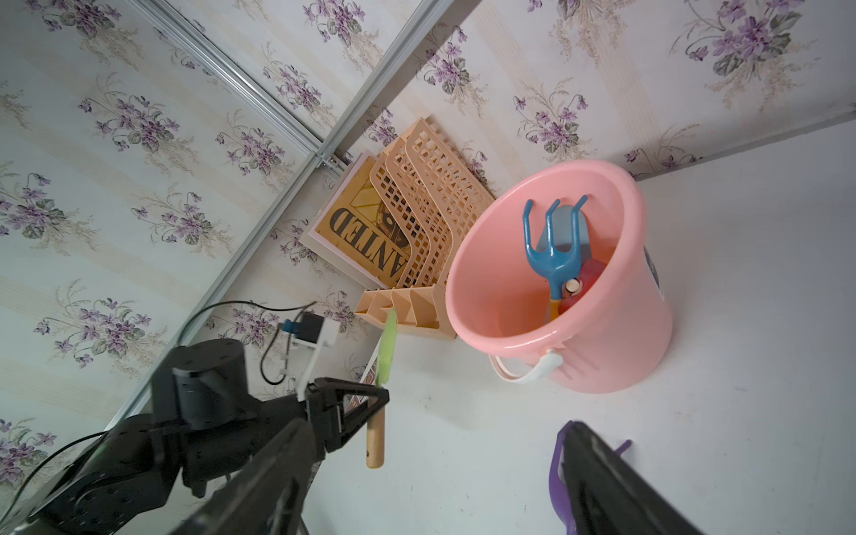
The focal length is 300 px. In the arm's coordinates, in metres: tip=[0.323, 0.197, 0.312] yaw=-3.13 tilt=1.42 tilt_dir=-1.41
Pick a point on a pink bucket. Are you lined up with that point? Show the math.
Pink bucket: pixel (598, 348)
Where the gripper would land, going straight down: below the picture
Gap right in the picture ≈ 0.020 m
Gap up in the picture ≈ 0.125 m
Picture right, in the arm's axes = (cos(yaw), sin(yaw)) = (cos(-3.13), sin(-3.13)) = (-1.000, -0.012)
Picture up, in the arm's axes = (-sin(yaw), cos(yaw)) = (0.012, -1.000)
Move = gap right * picture right + gap up * picture up = 0.020 * (-1.000, -0.012) + 0.125 * (0.012, -1.000) = (-0.018, -0.125) m
New position = tip + move = (0.323, 0.197) + (-0.018, -0.125) = (0.305, 0.072) m
Length of the move = sqrt((-0.018)^2 + (-0.125)^2) = 0.126 m
Lined up (within 0.02 m)? 0.126 >= 0.02, so no
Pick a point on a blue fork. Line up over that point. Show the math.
Blue fork: pixel (554, 264)
Where the gripper would land, going straight down: below the picture
Gap right in the picture ≈ 0.016 m
Gap up in the picture ≈ 0.243 m
Picture right, in the arm's axes = (cos(yaw), sin(yaw)) = (cos(-3.13), sin(-3.13)) = (-1.000, -0.012)
Picture up, in the arm's axes = (-sin(yaw), cos(yaw)) = (0.012, -1.000)
Move = gap right * picture right + gap up * picture up = 0.016 * (-1.000, -0.012) + 0.243 * (0.012, -1.000) = (-0.013, -0.243) m
New position = tip + move = (0.323, 0.197) + (-0.013, -0.243) = (0.310, -0.046) m
Length of the move = sqrt((-0.013)^2 + (-0.243)^2) = 0.243 m
Lined up before the move (within 0.02 m)? 0.243 >= 0.02, so no
